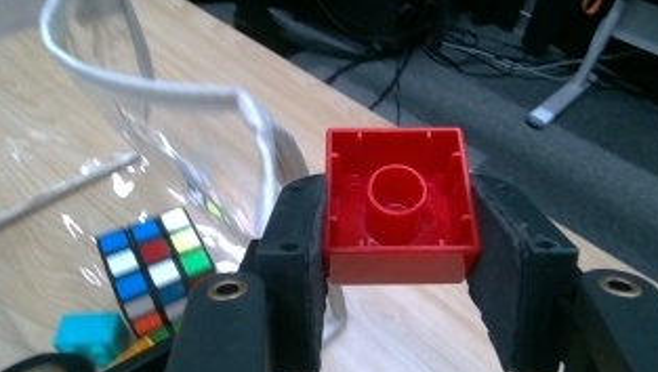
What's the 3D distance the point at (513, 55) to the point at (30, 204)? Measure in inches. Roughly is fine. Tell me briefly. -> I'd say 77 inches.
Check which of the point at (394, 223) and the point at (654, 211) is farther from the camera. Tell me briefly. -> The point at (654, 211), it's more distant.
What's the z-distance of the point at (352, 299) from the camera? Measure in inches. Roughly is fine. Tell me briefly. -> 13 inches from the camera.
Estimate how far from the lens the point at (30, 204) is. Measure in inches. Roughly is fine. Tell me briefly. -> Around 15 inches.
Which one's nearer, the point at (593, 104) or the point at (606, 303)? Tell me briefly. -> The point at (606, 303) is closest.
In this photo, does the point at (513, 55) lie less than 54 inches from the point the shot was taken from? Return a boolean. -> False
